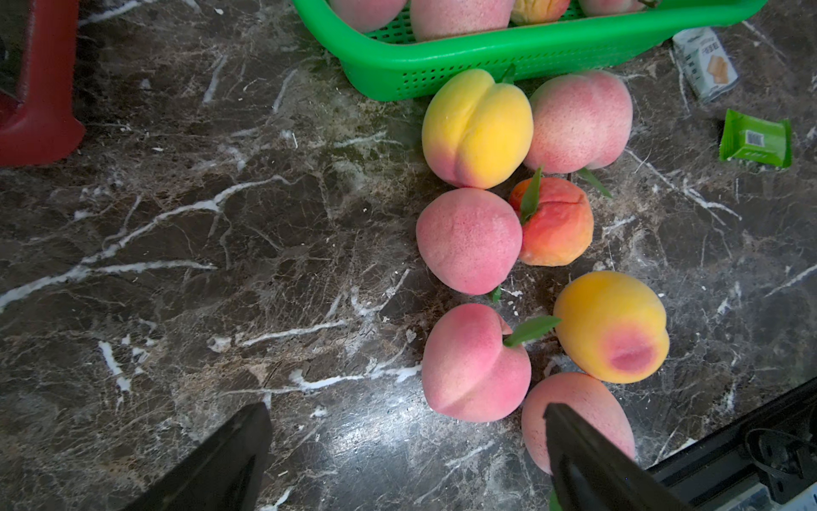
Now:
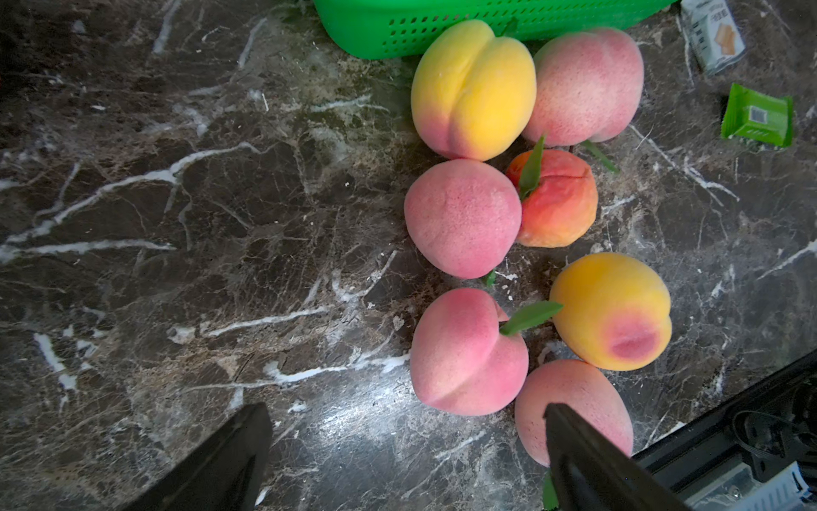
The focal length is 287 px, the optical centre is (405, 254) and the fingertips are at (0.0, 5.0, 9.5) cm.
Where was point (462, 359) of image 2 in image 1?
[469, 367]
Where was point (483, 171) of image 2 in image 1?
[486, 199]
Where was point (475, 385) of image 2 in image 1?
[481, 392]
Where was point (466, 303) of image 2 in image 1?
[472, 317]
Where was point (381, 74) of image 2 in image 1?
[396, 112]
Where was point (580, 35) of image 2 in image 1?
[572, 78]
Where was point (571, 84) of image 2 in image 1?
[564, 120]
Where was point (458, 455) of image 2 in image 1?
[468, 464]
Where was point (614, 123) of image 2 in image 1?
[607, 153]
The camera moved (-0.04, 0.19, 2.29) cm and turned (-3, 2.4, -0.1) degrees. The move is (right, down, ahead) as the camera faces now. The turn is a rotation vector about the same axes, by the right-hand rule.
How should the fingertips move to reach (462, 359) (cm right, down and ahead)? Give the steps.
In image 1: (469, 367)
Lens distortion: small
Corrected for the turn = (469, 367) rotated by (3, -2.4, 0.1) degrees = (455, 349)
Disparity in y = 349 - 359 = -10 px
Pixels from centre = 349 - 254 = 95 px
Depth = (focal length * move down - pixels from centre * move ahead) / disparity = (287 * 0.19 - 95 * 2.29) / (-10) = (54.53 - 217.55) / (-10) = -163.02 / (-10) = 16.3 cm
Right of the camera ~ 3.3 cm
Down from the camera ~ 5.6 cm
Offset = (right, down, depth) - fingertips = (3.3, 5.6, 16.3) - (0.0, 5.0, 9.5) = (3.3, 0.6, 6.8) cm
Between the fingers? no
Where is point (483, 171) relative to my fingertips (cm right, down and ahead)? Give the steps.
In image 1: (486, 199)
Lens distortion: small, but non-square pixels can throw off triangulation
Depth ~ 18.0 cm
Right of the camera ~ 4.9 cm
Down from the camera ~ -4.9 cm
Offset = (right, down, depth) - fingertips = (4.9, -4.9, 18.0) - (0.0, 5.0, 9.5) = (4.9, -9.9, 8.5) cm
Between the fingers? no
